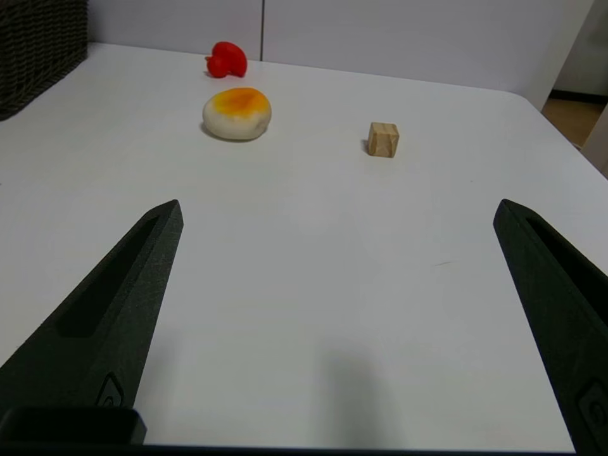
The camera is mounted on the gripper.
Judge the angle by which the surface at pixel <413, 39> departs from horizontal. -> 89°.
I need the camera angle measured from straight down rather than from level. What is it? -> 53°.
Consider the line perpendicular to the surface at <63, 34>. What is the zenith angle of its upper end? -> 81°.
